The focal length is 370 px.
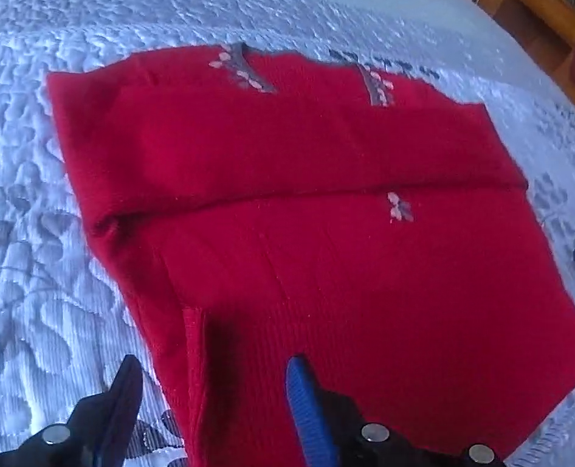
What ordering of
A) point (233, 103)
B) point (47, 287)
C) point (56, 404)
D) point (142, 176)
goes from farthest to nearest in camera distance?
point (233, 103)
point (142, 176)
point (47, 287)
point (56, 404)

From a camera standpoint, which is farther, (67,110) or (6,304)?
(67,110)

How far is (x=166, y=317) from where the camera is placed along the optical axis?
0.176 meters

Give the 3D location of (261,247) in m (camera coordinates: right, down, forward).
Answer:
(-0.015, 0.008, 0.217)

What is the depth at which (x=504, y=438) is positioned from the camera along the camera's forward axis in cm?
20.7

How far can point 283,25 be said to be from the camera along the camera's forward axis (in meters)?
0.403

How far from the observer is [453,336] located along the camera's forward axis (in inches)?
9.31

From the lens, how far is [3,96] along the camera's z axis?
0.212m

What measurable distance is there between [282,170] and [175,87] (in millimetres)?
105

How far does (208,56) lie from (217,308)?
22.3 centimetres

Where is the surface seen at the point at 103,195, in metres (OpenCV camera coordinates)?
(-0.103, -0.023, 0.193)

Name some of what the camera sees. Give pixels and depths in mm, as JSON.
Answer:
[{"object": "red sweater", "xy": [311, 241], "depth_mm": 234}]

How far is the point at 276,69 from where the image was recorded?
0.318m

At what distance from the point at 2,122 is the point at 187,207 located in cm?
15.8

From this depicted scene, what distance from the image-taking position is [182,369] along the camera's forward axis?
165 millimetres

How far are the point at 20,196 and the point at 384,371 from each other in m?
0.247

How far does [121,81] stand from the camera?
0.815 ft

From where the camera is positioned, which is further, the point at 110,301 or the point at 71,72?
the point at 71,72
